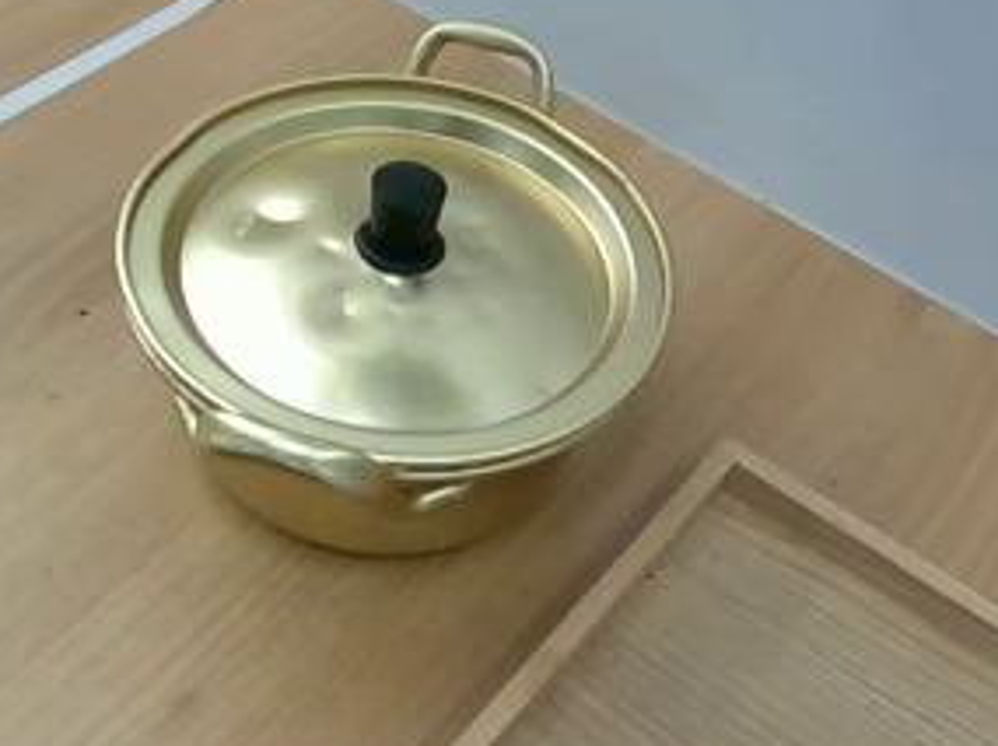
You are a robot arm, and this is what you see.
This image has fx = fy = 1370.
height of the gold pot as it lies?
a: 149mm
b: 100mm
b
